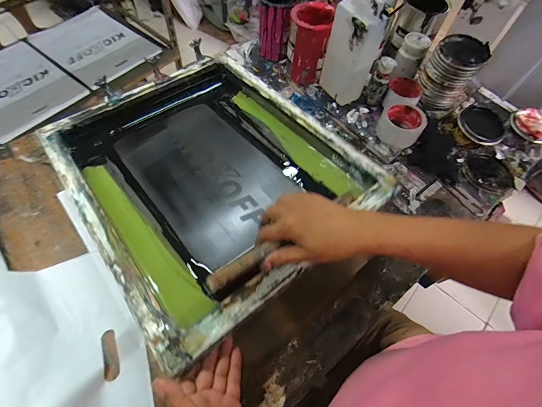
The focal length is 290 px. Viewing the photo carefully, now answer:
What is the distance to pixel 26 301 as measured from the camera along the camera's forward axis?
45.4 cm

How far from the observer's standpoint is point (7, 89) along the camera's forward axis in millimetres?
1219

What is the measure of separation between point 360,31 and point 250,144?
1.003 ft

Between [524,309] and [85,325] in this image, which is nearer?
[524,309]

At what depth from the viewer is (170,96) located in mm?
703

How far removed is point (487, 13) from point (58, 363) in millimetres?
1025

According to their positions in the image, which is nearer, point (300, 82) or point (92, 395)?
point (92, 395)

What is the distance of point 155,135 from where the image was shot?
0.649 m

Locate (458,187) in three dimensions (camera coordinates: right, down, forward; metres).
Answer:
(0.402, -0.034, 0.625)

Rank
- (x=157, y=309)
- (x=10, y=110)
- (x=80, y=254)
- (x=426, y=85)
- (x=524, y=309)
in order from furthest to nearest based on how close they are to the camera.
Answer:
(x=10, y=110) → (x=426, y=85) → (x=80, y=254) → (x=157, y=309) → (x=524, y=309)

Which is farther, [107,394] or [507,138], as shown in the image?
[507,138]

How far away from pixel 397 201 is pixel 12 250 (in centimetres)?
73.1

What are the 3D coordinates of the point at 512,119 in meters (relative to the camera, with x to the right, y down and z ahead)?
(0.595, -0.206, 0.718)

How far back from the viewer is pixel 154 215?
1.728ft

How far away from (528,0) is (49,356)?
8.035 ft

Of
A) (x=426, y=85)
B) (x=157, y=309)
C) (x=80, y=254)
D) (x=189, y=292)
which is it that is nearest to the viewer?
(x=157, y=309)

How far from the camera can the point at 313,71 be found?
0.713 meters

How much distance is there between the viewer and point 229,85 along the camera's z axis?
2.419 feet

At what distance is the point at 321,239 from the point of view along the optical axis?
355mm

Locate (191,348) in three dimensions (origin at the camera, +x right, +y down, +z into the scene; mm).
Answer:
(-100, 182, 368)

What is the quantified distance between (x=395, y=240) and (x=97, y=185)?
53.9 centimetres

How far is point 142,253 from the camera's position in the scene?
0.482 meters

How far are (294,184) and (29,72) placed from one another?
141.8 centimetres
